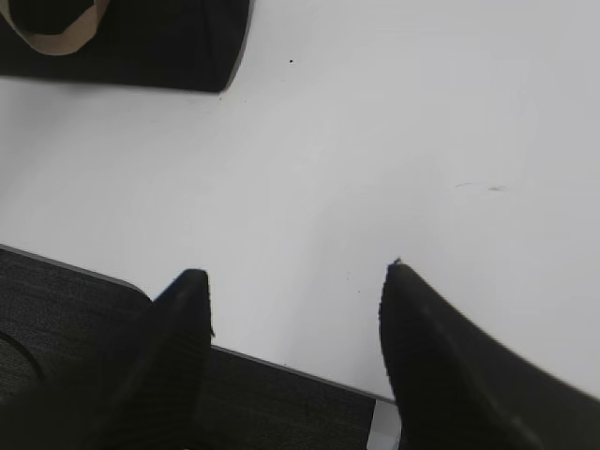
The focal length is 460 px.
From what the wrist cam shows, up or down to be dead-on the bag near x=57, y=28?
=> Up
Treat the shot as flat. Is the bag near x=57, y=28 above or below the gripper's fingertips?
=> Above
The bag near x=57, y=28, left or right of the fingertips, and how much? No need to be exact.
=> 19 centimetres left
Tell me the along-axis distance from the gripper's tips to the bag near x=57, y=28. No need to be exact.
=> Approx. 30 centimetres
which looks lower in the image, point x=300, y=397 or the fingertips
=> Point x=300, y=397
